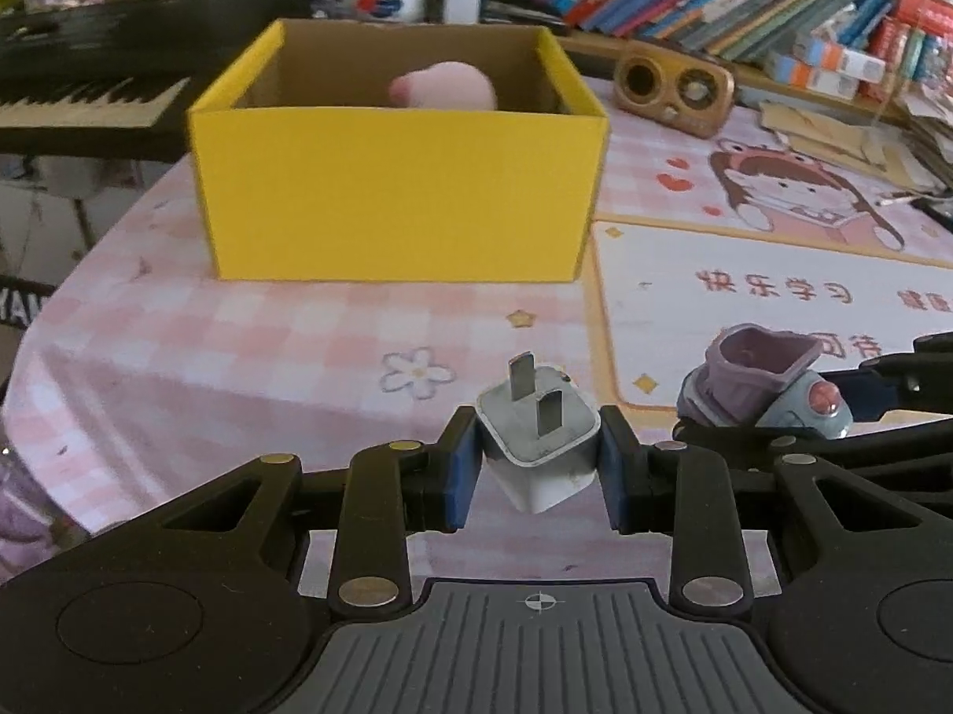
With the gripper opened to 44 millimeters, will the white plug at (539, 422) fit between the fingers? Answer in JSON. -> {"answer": true}
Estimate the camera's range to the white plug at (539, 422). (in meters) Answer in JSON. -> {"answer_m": 0.131}
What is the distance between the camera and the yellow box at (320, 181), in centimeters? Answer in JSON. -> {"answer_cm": 30.5}
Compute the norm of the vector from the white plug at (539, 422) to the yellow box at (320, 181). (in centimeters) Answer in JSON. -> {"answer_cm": 23.0}
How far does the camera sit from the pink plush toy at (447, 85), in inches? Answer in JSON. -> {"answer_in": 15.6}
